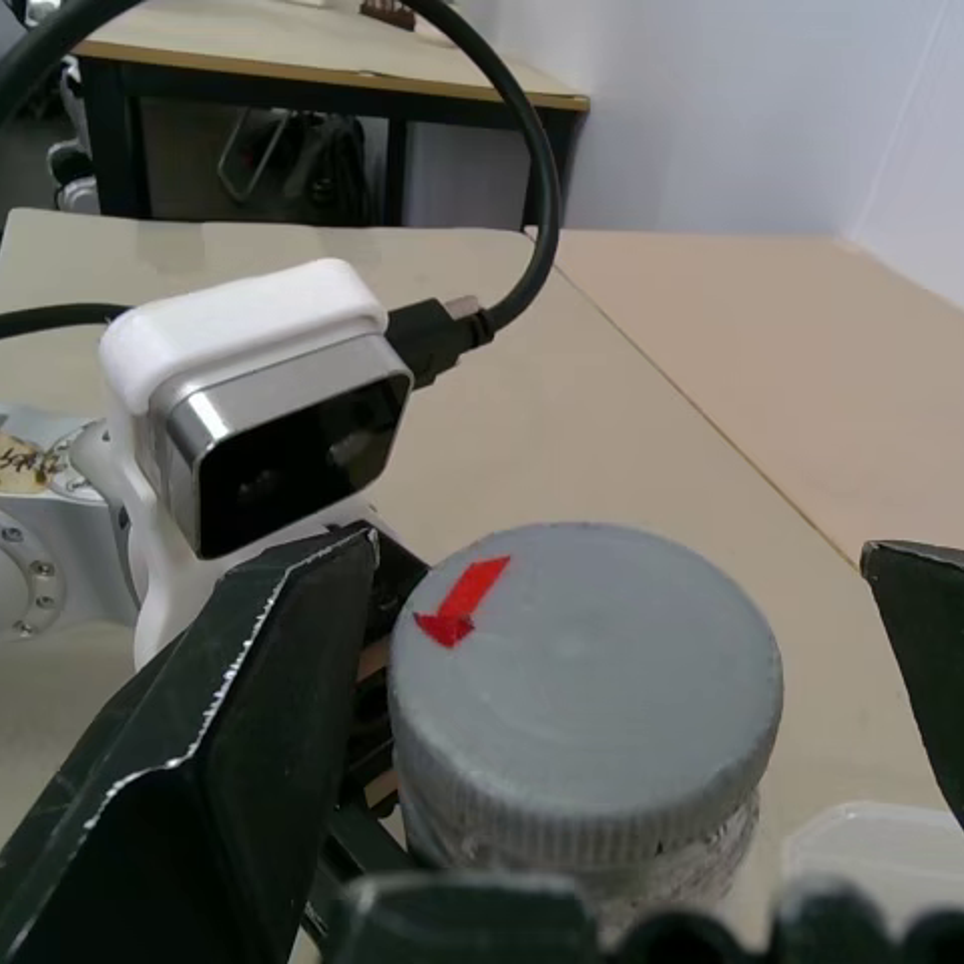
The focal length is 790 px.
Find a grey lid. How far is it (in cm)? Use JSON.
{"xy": [599, 724], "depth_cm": 8.0}
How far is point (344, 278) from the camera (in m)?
0.14
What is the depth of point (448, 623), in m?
0.09
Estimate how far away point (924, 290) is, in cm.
83.3
